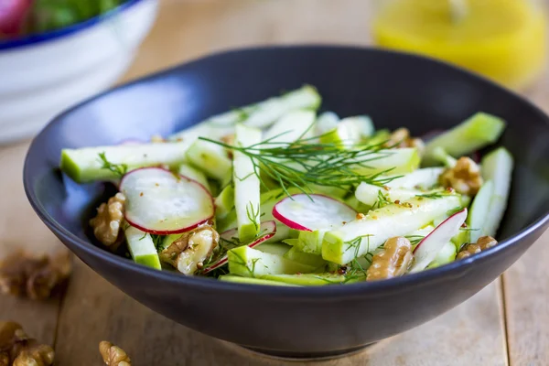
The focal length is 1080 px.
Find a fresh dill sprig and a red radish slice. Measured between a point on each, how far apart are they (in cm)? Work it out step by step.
Fresh dill sprig: at (312, 162), depth ≈ 40.8 cm
Red radish slice: at (165, 201), depth ≈ 39.7 cm
Offset across the image ≈ 5.6 cm
Depth offset = 40.8 - 39.7 = 1.1 cm
Straight-line distance = √(offset across the image² + depth offset²) = √(5.6² + 1.1²) = 5.7 cm
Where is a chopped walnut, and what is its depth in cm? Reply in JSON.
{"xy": [191, 249], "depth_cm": 36.7}
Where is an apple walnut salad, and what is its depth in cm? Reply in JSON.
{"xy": [298, 195], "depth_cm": 39.0}
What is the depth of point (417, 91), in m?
0.471
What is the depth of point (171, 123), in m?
0.467
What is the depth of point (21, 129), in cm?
53.4
